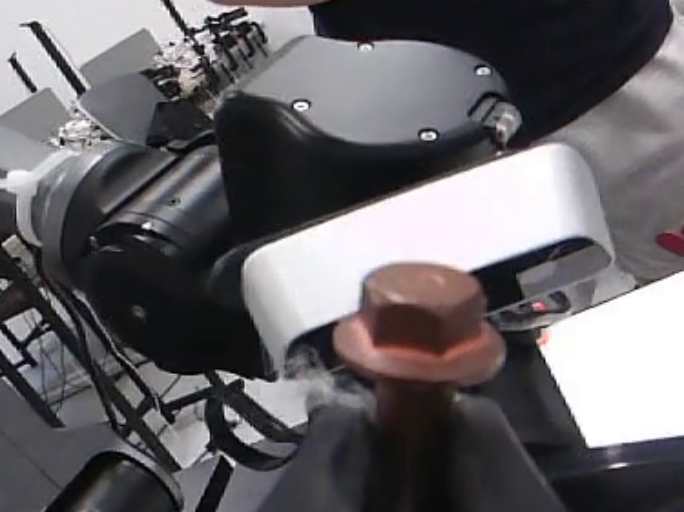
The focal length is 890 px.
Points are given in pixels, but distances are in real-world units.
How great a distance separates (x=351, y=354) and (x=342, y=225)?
0.240 feet

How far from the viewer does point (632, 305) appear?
0.66m

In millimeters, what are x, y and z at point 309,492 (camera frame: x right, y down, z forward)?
(-3, 24, 92)

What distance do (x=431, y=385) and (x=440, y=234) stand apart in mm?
74

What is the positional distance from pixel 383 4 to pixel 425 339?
2.748ft

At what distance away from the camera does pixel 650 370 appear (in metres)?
0.58

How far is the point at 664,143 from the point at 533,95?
0.518 ft

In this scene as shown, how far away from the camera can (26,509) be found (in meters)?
0.51

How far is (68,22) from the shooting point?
4537mm

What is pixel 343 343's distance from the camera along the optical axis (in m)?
0.10

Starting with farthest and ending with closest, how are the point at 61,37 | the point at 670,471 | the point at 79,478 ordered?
the point at 61,37, the point at 79,478, the point at 670,471

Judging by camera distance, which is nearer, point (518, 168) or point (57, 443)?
point (518, 168)

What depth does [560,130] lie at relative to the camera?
37.40 inches

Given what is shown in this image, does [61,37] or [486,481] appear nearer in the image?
[486,481]

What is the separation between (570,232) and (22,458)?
1.407ft

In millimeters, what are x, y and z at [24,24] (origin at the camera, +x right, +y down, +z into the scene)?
(-1542, -1134, 4498)

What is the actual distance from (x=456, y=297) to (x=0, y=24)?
4945 mm

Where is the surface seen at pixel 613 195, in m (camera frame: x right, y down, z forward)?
(0.300, -0.066, 0.970)

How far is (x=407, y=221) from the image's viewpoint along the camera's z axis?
0.564 feet

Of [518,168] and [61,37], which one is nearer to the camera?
[518,168]

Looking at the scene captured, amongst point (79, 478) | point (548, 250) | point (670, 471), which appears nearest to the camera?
point (548, 250)

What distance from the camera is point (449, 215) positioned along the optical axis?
17.1cm

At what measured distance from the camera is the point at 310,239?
0.17 metres
